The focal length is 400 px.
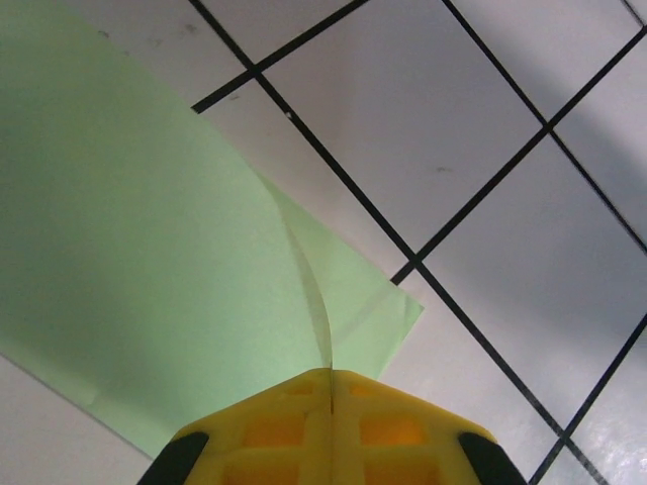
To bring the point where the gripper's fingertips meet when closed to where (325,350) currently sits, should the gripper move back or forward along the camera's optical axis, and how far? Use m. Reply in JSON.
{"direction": "forward", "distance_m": 0.056}

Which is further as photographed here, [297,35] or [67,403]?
[297,35]

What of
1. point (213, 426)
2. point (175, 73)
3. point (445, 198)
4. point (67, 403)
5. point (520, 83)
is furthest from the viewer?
point (520, 83)

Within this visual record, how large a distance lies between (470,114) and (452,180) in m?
0.034

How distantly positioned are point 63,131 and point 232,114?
59 millimetres

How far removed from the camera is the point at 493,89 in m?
0.188

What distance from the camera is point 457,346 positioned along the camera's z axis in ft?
0.536

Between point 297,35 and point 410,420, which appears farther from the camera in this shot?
point 297,35

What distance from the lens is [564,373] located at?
17.4 centimetres

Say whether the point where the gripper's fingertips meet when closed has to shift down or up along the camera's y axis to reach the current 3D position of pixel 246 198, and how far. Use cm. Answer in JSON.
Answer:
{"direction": "up", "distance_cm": 5.2}

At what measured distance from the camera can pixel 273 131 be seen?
0.157m

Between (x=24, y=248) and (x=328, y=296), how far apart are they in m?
0.104

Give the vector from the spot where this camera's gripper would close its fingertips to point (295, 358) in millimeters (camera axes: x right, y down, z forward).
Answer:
(-11, 7, 52)

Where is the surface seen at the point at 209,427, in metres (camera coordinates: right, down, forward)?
(-0.019, 0.030, 0.066)

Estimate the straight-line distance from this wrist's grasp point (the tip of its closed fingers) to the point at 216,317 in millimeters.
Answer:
62

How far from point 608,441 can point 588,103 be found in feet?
0.530

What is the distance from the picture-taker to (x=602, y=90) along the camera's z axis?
0.676 ft

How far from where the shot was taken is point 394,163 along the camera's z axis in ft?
0.553

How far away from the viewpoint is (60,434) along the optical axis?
124 mm

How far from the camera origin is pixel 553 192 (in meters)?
0.188

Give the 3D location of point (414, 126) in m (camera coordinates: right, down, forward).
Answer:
(0.041, -0.051, 0.174)

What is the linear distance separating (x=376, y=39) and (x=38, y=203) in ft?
0.484

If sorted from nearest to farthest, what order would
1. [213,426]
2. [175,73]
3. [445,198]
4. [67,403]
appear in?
[213,426], [67,403], [175,73], [445,198]

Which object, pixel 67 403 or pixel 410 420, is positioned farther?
pixel 67 403

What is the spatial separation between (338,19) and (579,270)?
0.519 ft

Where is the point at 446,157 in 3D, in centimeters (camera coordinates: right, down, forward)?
(5.5, -3.9, 17.6)

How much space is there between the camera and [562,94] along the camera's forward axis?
0.199 m
